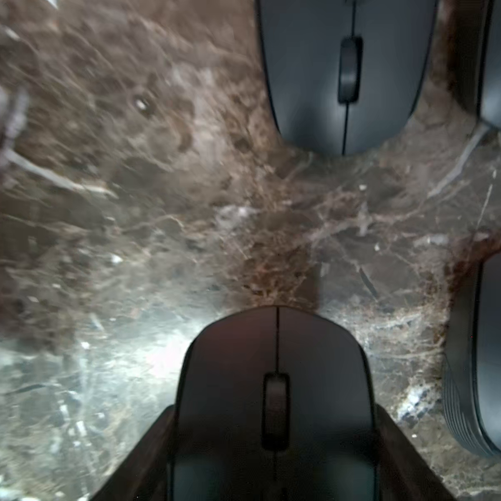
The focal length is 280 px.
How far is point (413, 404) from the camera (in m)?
0.144
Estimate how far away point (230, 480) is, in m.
0.069
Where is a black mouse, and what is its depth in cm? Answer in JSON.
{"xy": [344, 51], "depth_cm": 8.9}
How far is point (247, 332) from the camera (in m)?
0.080
